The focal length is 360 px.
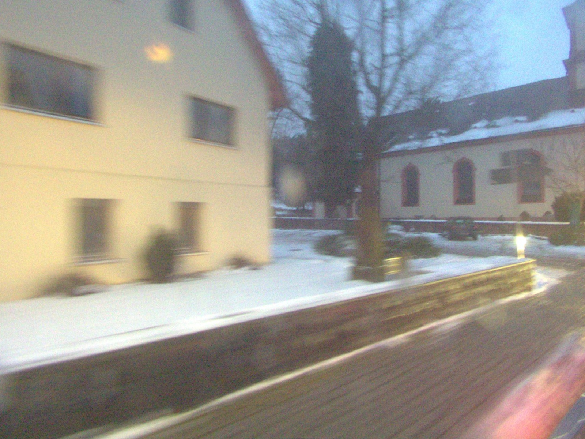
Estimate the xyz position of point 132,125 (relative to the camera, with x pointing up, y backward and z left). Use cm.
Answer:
(202, -817, 356)

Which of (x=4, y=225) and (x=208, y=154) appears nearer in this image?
(x=4, y=225)

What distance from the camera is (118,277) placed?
7.92m

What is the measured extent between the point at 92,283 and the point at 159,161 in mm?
2955

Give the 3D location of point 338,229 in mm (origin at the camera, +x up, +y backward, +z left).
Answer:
(-397, -14687, -1861)

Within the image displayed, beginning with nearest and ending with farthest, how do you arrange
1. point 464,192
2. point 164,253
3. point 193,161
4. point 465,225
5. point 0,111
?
point 0,111, point 164,253, point 193,161, point 465,225, point 464,192

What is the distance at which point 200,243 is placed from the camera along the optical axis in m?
9.72

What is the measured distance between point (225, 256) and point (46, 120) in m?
4.97

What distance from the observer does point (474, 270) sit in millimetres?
5484

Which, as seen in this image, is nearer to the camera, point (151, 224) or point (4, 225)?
point (4, 225)

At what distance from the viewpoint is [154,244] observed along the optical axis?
796 cm

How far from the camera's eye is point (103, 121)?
7.73 m

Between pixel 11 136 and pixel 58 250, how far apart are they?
2.12m

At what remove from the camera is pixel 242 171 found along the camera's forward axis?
10.5m

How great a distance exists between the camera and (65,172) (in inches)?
282

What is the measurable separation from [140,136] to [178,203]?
1.82m

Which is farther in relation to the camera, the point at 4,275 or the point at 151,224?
the point at 151,224

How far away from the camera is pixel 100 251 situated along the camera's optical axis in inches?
312

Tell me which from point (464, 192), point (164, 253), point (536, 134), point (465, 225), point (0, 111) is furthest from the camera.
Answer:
point (464, 192)

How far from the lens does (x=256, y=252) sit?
1081 cm

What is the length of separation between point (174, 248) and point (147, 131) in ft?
8.84

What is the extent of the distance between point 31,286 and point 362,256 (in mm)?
6357

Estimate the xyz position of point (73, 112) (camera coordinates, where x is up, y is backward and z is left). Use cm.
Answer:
(207, -743, 442)
